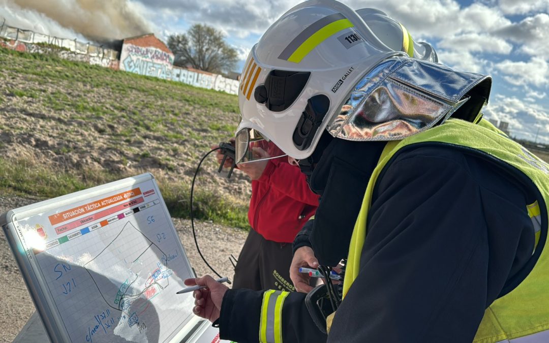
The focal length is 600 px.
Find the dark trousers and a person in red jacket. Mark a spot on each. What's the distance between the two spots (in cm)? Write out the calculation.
Dark trousers: at (263, 264), depth ≈ 317.8 cm
Person in red jacket: at (272, 218), depth ≈ 307.2 cm
Offset across the image ≈ 25.4 cm
Depth offset = 317.8 - 307.2 = 10.6 cm
Distance = √(offset across the image² + depth offset²) = √(25.4² + 10.6²) = 27.5 cm
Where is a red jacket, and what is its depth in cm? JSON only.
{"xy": [280, 201], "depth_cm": 307.3}
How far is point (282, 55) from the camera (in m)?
2.149
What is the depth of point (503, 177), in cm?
169.2
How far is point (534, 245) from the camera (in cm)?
169.6
